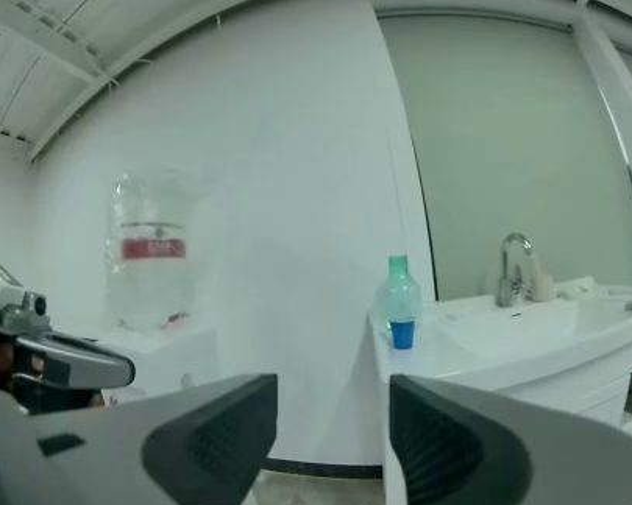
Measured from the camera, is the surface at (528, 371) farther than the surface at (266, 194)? no
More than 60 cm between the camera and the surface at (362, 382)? yes
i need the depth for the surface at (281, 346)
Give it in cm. I'd estimate 93.9 cm.
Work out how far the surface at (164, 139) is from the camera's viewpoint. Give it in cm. The depth is 120.9 cm.
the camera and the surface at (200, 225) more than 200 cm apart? no
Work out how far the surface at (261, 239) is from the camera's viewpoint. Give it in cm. 99.0 cm, roughly.
